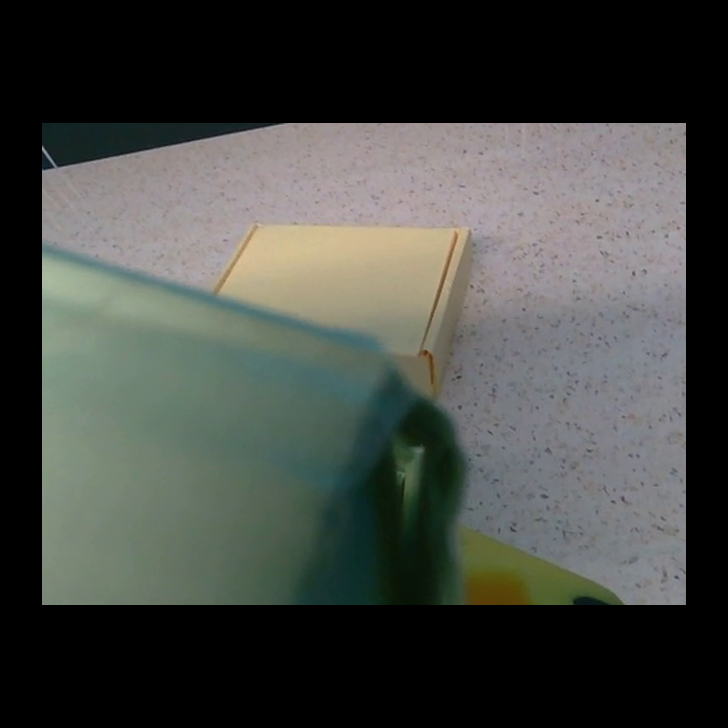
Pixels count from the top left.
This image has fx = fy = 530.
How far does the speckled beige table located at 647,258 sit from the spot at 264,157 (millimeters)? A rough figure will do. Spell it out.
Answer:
Three hundred fifty-seven millimetres.
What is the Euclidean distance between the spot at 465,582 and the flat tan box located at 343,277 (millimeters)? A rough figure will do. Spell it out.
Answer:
Two hundred fifty-eight millimetres.
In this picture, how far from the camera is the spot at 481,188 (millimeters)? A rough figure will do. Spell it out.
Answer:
Four hundred five millimetres.
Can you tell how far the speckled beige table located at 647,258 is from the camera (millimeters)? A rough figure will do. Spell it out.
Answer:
Three hundred twenty-six millimetres.
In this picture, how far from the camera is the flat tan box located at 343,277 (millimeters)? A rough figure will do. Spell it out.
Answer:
Three hundred fifteen millimetres.
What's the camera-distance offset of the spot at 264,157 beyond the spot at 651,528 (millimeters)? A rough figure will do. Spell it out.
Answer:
Two hundred seventy-six millimetres.
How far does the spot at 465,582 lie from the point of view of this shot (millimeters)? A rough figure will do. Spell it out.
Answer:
Seventy-two millimetres.
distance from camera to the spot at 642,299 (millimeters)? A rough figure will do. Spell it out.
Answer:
Three hundred eight millimetres.
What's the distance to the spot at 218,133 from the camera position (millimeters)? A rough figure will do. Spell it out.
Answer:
Five hundred fifty-seven millimetres.
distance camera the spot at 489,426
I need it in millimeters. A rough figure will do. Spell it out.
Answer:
Two hundred eighty-one millimetres.
